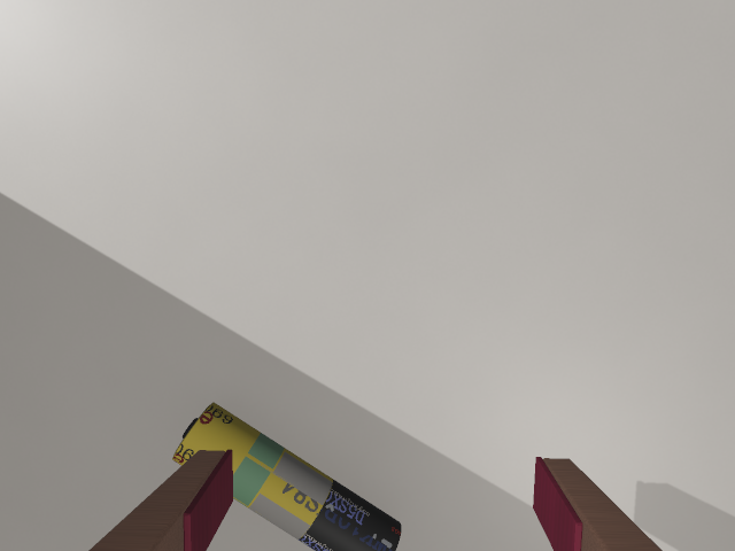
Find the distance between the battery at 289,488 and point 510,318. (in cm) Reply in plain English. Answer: The distance of the battery at 289,488 from point 510,318 is about 7.7 cm.
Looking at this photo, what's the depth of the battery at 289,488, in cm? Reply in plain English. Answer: The battery at 289,488 sits 14.4 cm from the camera.
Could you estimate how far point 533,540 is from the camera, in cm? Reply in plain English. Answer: The distance between the lens and point 533,540 is 15.9 cm.
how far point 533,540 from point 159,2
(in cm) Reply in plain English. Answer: distance from point 533,540 to point 159,2 is roughly 18.8 cm
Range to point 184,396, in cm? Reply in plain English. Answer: The distance between the lens and point 184,396 is 16.0 cm.
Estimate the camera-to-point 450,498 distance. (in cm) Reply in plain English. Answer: The distance from the camera to point 450,498 is 15.9 cm.
